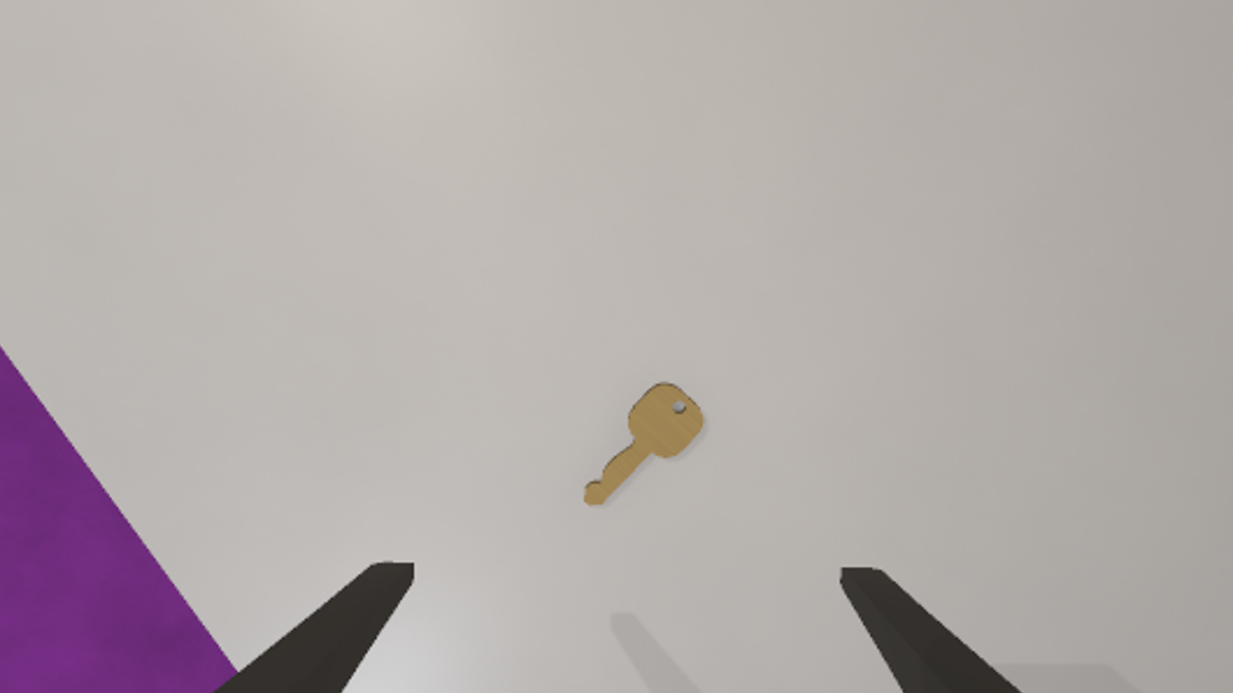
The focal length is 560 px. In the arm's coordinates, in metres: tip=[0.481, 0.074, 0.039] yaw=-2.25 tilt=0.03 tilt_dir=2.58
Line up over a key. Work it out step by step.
Key: pixel (650, 438)
Spot straight below the gripper: (630, 451)
Gap right in the picture ≈ 0.007 m
Gap up in the picture ≈ 0.004 m
Picture right, in the arm's axes = (cos(yaw), sin(yaw)) = (cos(-2.25), sin(-2.25)) = (-0.628, -0.778)
Picture up, in the arm's axes = (-sin(yaw), cos(yaw)) = (0.778, -0.628)
Move = gap right × picture right + gap up × picture up = 0.007 × (-0.628, -0.778) + 0.004 × (0.778, -0.628) = (-0.001, -0.008) m
Target = tip + move = (0.481, 0.074) + (-0.001, -0.008) = (0.480, 0.066) m
Distance to move = √((-0.001)² + (-0.008)²) = 0.008 m
Lined up to begin with (within 0.02 m)? 0.008 < 0.02, so yes
